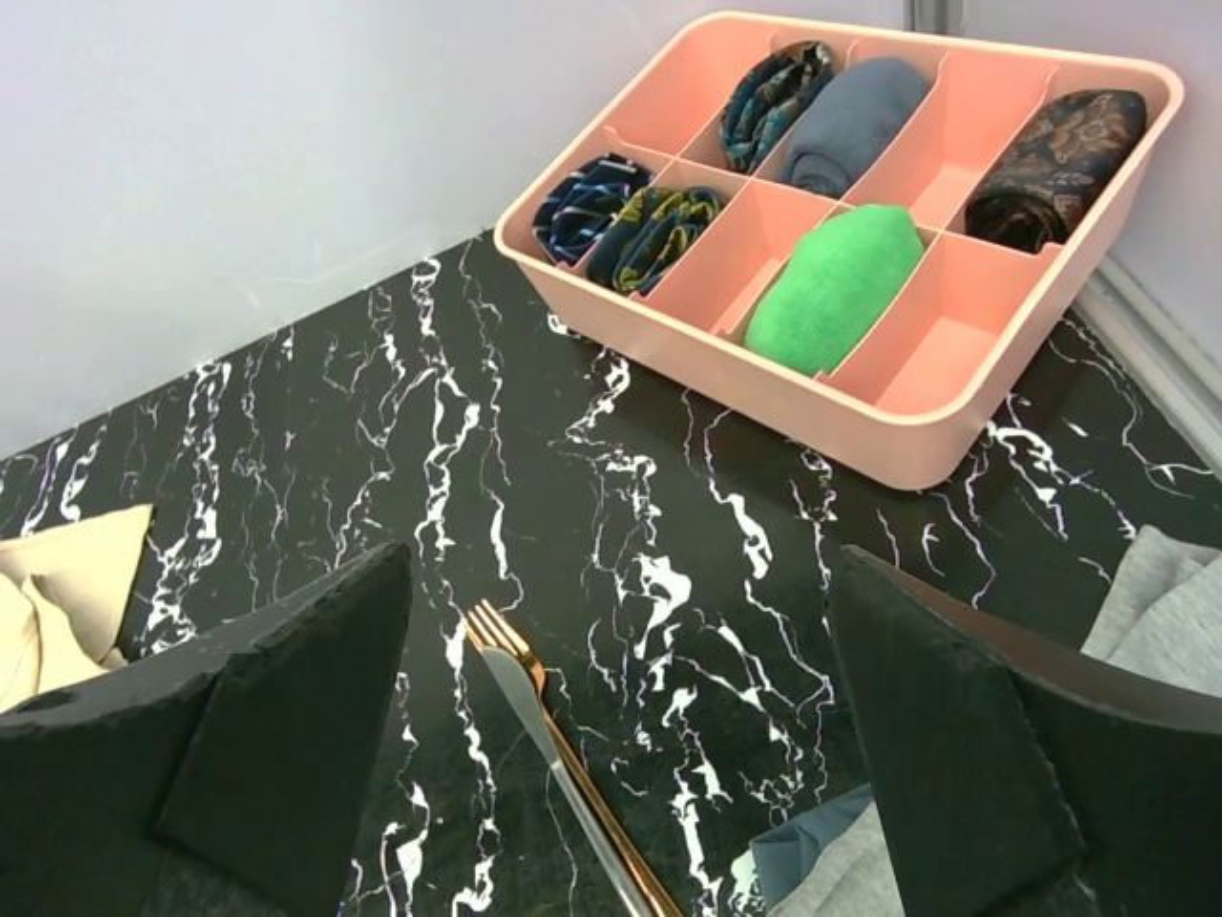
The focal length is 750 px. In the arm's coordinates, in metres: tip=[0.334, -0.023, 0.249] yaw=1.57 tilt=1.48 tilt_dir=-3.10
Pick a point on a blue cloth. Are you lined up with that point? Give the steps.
Blue cloth: pixel (787, 851)
Where the gripper would land if lowered straight down: (797, 790)
Error right in the picture ≈ -0.005 m
Error up in the picture ≈ -0.026 m
Picture right, in the arm's axes = (cos(yaw), sin(yaw)) = (cos(1.57), sin(1.57)) = (0.001, 1.000)
Picture up, in the arm's axes = (-sin(yaw), cos(yaw)) = (-1.000, 0.001)
Move = error right * picture right + error up * picture up = -0.005 * (0.001, 1.000) + (-0.026) * (-1.000, 0.001) = (0.026, -0.005) m
Target = tip + move = (0.334, -0.023) + (0.026, -0.005) = (0.360, -0.028) m
Distance to move = sqrt(0.026^2 + (-0.005)^2) = 0.026 m
Lined up (within 0.02 m)? 0.026 >= 0.02, so no
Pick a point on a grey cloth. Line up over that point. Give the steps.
Grey cloth: pixel (854, 119)
Where the gripper would land if lowered straight down: (797, 790)
Error right in the picture ≈ 0.091 m
Error up in the picture ≈ 0.325 m
Picture right, in the arm's axes = (cos(yaw), sin(yaw)) = (cos(1.57), sin(1.57)) = (0.001, 1.000)
Picture up, in the arm's axes = (-sin(yaw), cos(yaw)) = (-1.000, 0.001)
Move = error right * picture right + error up * picture up = 0.091 * (0.001, 1.000) + 0.325 * (-1.000, 0.001) = (-0.325, 0.091) m
Target = tip + move = (0.334, -0.023) + (-0.325, 0.091) = (0.009, 0.068) m
Distance to move = sqrt((-0.325)^2 + 0.091^2) = 0.337 m
Already lined up (within 0.02 m)? 0.337 >= 0.02, so no
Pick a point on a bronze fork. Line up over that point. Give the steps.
Bronze fork: pixel (489, 629)
Where the gripper would land if lowered straight down: (797, 790)
Error right in the picture ≈ -0.159 m
Error up in the picture ≈ 0.096 m
Picture right, in the arm's axes = (cos(yaw), sin(yaw)) = (cos(1.57), sin(1.57)) = (0.001, 1.000)
Picture up, in the arm's axes = (-sin(yaw), cos(yaw)) = (-1.000, 0.001)
Move = error right * picture right + error up * picture up = -0.159 * (0.001, 1.000) + 0.096 * (-1.000, 0.001) = (-0.096, -0.159) m
Target = tip + move = (0.334, -0.023) + (-0.096, -0.159) = (0.238, -0.182) m
Distance to move = sqrt((-0.096)^2 + (-0.159)^2) = 0.186 m
Already lined up (within 0.02 m)? 0.186 >= 0.02, so no
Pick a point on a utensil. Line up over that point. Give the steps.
Utensil: pixel (516, 667)
Where the gripper would land if lowered straight down: (797, 790)
Error right in the picture ≈ -0.137 m
Error up in the picture ≈ 0.068 m
Picture right, in the arm's axes = (cos(yaw), sin(yaw)) = (cos(1.57), sin(1.57)) = (0.001, 1.000)
Picture up, in the arm's axes = (-sin(yaw), cos(yaw)) = (-1.000, 0.001)
Move = error right * picture right + error up * picture up = -0.137 * (0.001, 1.000) + 0.068 * (-1.000, 0.001) = (-0.068, -0.137) m
Target = tip + move = (0.334, -0.023) + (-0.068, -0.137) = (0.266, -0.160) m
Distance to move = sqrt((-0.068)^2 + (-0.137)^2) = 0.153 m
Already lined up (within 0.02 m)? 0.153 >= 0.02, so no
